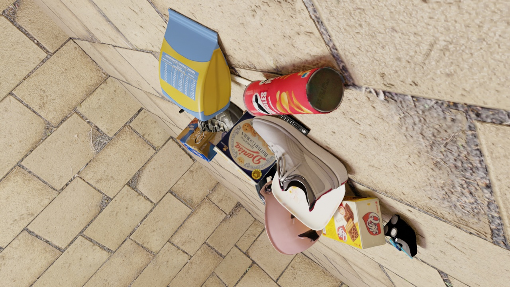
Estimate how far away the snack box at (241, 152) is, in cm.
92.9
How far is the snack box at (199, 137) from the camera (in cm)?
121.9
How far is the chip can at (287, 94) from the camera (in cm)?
62.6
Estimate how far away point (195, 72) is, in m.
0.77
